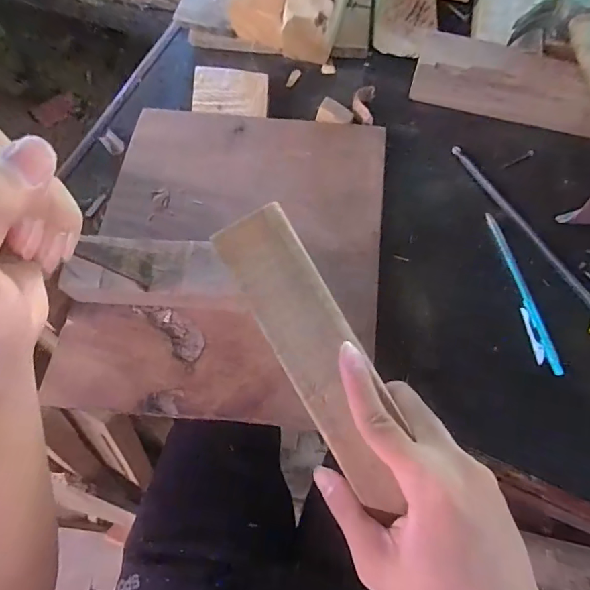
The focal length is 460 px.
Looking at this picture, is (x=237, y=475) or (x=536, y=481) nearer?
(x=536, y=481)

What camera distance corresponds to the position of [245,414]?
0.321 meters

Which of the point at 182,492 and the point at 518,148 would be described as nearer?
the point at 518,148

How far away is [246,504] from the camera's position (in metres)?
0.485

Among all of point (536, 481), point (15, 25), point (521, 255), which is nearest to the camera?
point (536, 481)

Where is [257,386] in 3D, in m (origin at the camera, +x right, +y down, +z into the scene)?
(-0.027, 0.065, 0.328)

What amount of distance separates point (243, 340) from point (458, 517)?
0.588 ft

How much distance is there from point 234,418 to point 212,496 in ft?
0.682

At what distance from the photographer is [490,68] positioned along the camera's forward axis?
0.396m

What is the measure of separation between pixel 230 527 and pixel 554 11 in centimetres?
56.9

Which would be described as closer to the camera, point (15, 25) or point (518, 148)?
point (518, 148)

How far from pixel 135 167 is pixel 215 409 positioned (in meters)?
0.213

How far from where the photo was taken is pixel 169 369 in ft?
1.095

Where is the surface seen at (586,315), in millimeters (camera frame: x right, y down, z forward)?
(222, 16, 353)

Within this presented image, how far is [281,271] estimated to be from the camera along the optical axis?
0.905 ft

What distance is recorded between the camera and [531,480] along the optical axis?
1.068 feet

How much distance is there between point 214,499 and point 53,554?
20.5cm

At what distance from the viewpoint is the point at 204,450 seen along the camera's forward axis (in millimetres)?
504

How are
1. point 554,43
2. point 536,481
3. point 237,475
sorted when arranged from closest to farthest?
point 536,481
point 554,43
point 237,475

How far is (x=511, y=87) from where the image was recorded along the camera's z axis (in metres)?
0.402

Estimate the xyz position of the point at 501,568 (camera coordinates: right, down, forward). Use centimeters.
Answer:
(10.7, 14.2, 24.1)

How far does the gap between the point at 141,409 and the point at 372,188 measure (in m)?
0.247

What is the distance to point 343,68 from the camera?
1.493 ft
